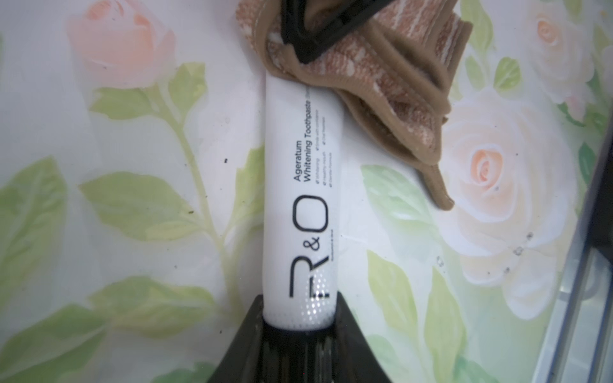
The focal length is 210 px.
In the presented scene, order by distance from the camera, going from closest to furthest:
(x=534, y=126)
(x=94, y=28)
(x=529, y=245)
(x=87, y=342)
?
(x=87, y=342) → (x=94, y=28) → (x=529, y=245) → (x=534, y=126)

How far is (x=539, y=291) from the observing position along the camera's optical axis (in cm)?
13.1

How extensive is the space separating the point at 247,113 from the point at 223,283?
0.248 ft

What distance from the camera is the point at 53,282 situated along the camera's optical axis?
80mm

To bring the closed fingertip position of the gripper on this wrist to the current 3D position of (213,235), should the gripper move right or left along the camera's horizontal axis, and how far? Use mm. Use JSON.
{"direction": "left", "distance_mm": 40}

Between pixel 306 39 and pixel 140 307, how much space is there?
124 mm

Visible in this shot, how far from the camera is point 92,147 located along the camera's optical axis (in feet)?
0.298

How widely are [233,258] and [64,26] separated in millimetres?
125

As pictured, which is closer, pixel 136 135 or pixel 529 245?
pixel 136 135

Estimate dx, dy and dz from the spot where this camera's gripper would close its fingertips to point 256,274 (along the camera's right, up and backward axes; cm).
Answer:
(-2.1, 1.4, -0.1)

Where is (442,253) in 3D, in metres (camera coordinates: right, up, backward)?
(0.079, -0.035, -0.121)

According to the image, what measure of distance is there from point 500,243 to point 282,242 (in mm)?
139

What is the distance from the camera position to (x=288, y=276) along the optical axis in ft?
0.251

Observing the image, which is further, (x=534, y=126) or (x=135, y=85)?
(x=534, y=126)

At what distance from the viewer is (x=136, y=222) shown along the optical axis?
90 mm

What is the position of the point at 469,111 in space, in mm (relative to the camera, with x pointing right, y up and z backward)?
(113, 48, -145)

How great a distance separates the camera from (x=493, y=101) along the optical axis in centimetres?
15.1

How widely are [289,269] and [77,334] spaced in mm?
82

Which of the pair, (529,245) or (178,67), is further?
(529,245)

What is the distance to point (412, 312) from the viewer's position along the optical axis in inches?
4.36

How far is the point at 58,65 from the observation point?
9.4 centimetres

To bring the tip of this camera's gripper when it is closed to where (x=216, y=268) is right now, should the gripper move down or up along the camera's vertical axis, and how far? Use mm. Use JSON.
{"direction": "up", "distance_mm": 17}

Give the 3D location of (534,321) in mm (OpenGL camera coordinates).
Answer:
(138, -75, -127)

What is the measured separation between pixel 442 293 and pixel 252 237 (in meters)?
0.106

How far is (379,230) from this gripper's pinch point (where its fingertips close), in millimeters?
53

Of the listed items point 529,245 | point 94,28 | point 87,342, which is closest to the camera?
point 87,342

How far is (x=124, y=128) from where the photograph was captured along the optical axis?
0.312 ft
